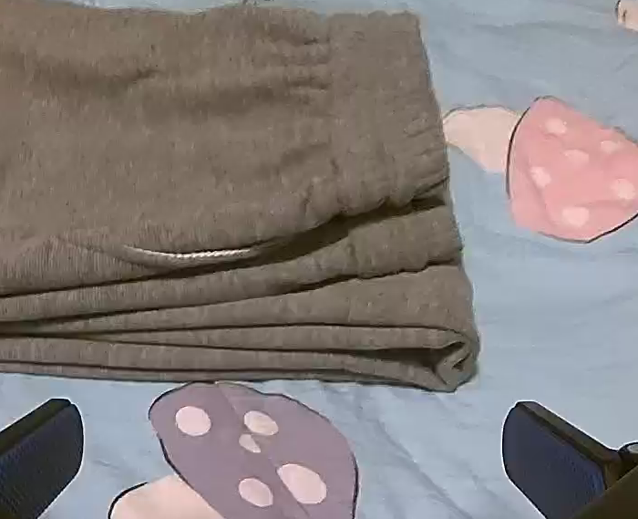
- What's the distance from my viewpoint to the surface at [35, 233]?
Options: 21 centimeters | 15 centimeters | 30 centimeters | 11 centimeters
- 30 centimeters
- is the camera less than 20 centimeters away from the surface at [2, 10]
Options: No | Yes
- No
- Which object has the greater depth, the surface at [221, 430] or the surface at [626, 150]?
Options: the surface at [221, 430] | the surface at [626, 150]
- the surface at [626, 150]
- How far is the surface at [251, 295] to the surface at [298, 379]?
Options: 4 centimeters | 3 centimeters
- 4 centimeters
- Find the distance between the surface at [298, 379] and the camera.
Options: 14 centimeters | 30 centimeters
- 30 centimeters
